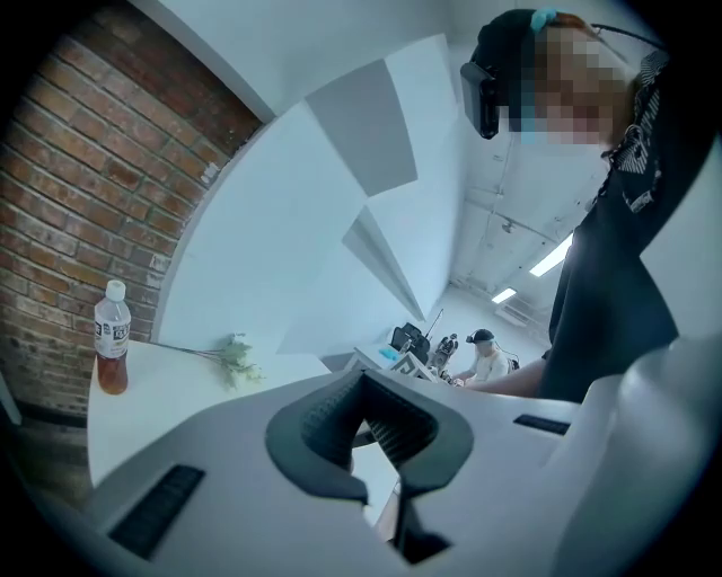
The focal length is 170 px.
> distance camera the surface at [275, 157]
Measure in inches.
Approximately 12.5 inches.
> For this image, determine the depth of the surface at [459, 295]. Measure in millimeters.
Estimated at 4679 millimeters.
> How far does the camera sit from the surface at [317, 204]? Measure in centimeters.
Close to 47.5 centimeters.
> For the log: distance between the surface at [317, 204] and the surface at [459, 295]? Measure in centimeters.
Looks like 523.0 centimeters.
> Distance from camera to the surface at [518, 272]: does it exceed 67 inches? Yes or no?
Yes
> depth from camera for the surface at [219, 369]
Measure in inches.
It's 14.1 inches away.
